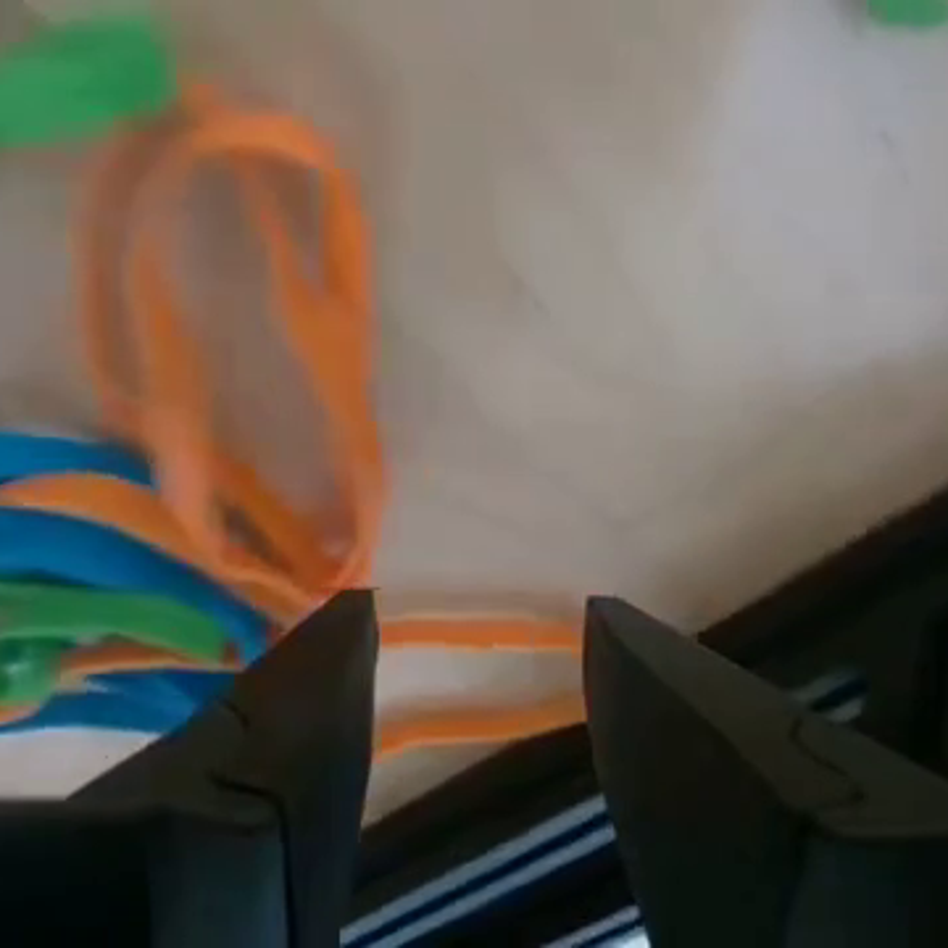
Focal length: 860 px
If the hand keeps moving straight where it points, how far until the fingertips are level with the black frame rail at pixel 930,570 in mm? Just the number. 31
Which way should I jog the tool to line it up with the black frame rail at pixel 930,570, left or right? right
